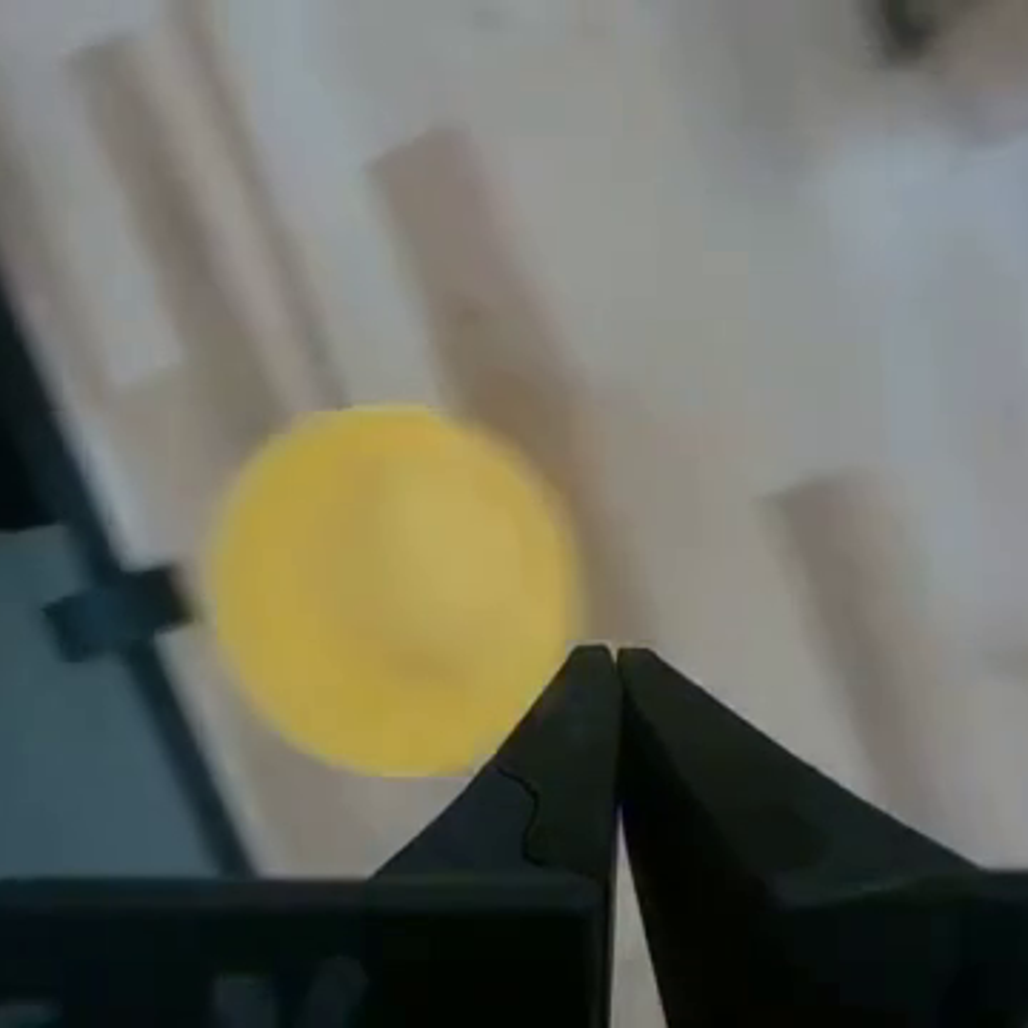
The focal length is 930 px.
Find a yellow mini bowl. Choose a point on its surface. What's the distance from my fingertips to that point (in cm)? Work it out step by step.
Where the fingertips would meet: pixel (610, 675), depth ≈ 10.9 cm
Yellow mini bowl: pixel (389, 552), depth ≈ 32.7 cm
Forward = object depth - fingertip depth = 32.7 - 10.9 = 21.8 cm
Right of the fingertips ≈ -5.7 cm
Down from the fingertips ≈ -0.6 cm
Distance = √(forward² + right² + down²) = √(21.8² + (-5.7)² + (-0.6)²) = 22.5 cm
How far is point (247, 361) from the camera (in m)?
0.327
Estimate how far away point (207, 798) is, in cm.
36.0
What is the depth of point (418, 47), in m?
0.300
